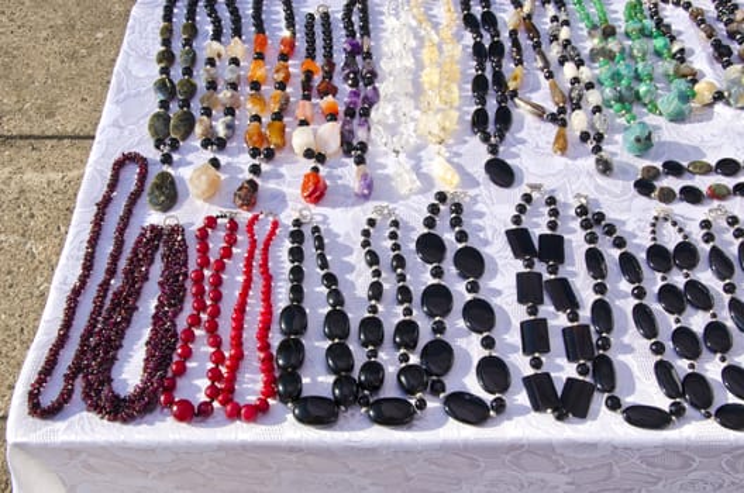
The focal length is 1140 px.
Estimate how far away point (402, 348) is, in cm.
113.5
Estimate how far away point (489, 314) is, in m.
1.158
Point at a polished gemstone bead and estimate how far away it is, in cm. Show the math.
Position in the image: (647, 417)
Endpoints: (623, 413), (671, 420)
Apparent size = sqrt((671 - 623)^2 + (420 - 413)^2) = 49 px
Actual size: about 4.6 cm
Distance = focal length * actual size / apparent size = 1140 * 4.6 / 49 = 107.0 cm
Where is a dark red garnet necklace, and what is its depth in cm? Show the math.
Position in the image: (79, 290)
Endpoints: (42, 417), (135, 152)
Apparent size = sqrt((135 - 42)^2 + (417 - 152)^2) = 281 px
Actual size: about 27.1 cm
Distance = focal length * actual size / apparent size = 1140 * 27.1 / 281 = 109.9 cm
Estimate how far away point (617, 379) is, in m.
1.117
